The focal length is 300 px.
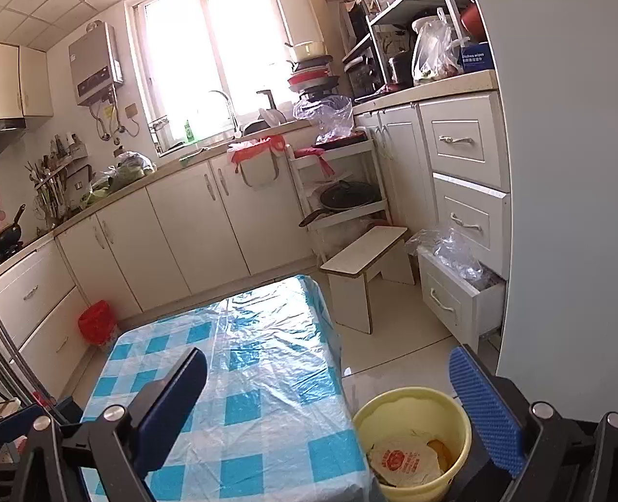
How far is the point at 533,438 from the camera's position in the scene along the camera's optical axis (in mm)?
51

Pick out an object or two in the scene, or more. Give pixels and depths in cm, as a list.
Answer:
- table (250,408): 35.7 cm
- yellow bucket (424,494): 31.3 cm

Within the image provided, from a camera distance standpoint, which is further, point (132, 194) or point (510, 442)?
point (132, 194)

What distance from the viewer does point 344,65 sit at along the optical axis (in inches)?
64.93

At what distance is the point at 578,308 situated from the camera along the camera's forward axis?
0.26 metres

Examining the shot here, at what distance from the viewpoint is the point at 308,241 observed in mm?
1575

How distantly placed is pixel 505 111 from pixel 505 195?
0.30m

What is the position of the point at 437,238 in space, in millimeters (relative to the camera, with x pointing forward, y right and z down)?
(819, 376, -40)

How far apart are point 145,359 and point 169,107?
186.3 cm

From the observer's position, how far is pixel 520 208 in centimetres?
33.1

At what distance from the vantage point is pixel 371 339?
1013 mm

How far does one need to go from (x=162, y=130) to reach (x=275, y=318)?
1.88 meters

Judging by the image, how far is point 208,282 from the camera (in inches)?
62.63

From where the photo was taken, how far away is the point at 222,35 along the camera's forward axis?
162.6cm

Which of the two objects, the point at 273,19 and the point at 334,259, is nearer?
the point at 334,259

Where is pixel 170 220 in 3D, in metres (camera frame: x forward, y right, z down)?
(1.437, -0.726, -0.165)

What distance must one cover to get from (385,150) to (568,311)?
3.203 feet

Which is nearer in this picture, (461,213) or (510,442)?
(510,442)
